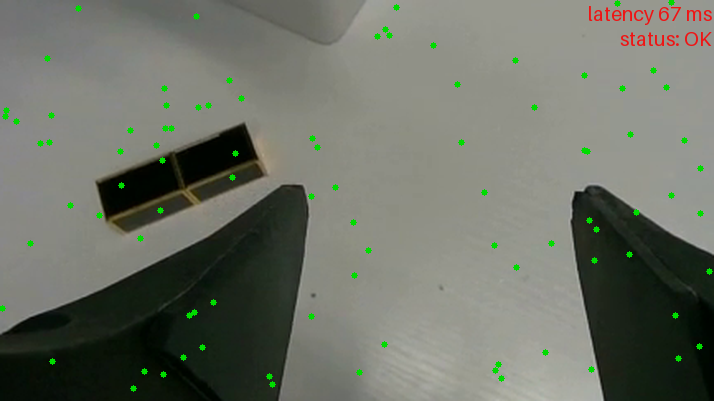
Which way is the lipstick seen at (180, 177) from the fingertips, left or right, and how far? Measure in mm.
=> 123 left
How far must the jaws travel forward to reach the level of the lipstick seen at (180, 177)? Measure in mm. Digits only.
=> 94
